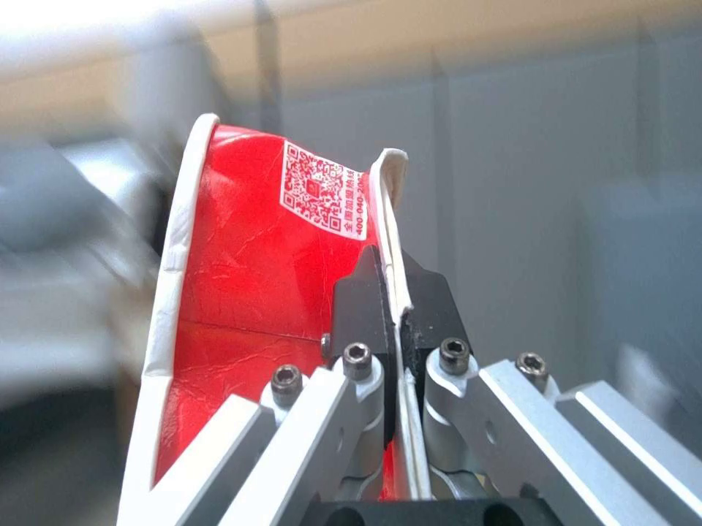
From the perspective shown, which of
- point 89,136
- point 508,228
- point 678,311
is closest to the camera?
point 678,311

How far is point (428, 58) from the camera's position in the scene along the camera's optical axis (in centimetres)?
100.3

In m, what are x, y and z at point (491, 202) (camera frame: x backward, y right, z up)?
(-0.968, 0.376, 0.127)

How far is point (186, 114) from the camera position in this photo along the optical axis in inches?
39.71

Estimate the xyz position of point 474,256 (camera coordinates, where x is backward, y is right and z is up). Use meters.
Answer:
(-0.986, 0.338, 0.017)

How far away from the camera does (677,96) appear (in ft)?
2.763

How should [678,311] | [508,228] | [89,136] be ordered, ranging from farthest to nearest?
[89,136], [508,228], [678,311]

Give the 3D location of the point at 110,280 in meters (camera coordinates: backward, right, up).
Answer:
(-0.913, -0.621, -0.029)

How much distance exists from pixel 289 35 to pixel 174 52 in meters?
0.339

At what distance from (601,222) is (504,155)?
26.8 centimetres

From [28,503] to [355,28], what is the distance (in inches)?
45.83

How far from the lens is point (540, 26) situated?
923 millimetres

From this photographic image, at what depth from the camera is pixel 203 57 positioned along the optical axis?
106.2 cm

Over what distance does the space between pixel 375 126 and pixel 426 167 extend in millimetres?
178

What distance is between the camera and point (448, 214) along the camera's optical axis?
100.2cm

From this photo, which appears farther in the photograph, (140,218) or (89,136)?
(89,136)

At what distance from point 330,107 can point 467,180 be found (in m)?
0.440

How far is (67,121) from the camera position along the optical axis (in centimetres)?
137.6

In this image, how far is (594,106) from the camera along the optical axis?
2.915ft

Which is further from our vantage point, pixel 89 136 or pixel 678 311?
pixel 89 136

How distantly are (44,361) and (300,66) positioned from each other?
0.868 m

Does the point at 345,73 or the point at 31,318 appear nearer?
the point at 31,318

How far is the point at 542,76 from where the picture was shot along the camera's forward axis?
920 millimetres
